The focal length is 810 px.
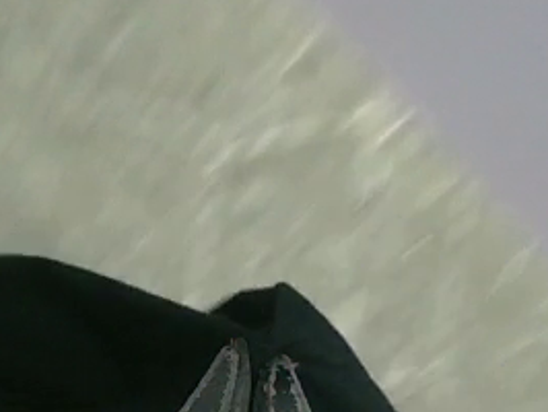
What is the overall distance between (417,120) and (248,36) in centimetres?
17.0

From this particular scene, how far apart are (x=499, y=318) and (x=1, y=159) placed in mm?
436

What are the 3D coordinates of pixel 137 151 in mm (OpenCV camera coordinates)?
(-82, -32, 493)

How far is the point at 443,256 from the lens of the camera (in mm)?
655

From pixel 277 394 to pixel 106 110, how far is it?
393mm

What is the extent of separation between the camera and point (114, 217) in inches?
18.52

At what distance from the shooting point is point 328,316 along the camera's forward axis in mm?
557

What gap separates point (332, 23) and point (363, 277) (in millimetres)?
194

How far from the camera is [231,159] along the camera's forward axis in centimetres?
53.8

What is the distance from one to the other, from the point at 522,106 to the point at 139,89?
0.972 ft

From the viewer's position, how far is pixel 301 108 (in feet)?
1.949

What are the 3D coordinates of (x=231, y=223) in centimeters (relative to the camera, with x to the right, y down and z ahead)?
(-2.7, 1.2, 52.5)

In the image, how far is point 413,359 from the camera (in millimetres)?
600

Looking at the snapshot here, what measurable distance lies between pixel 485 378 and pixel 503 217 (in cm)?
15.1

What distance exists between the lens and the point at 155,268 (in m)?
0.479

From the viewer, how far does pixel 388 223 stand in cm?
62.2

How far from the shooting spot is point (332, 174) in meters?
0.598

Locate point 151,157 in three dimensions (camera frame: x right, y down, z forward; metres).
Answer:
(-0.075, -0.029, 0.499)
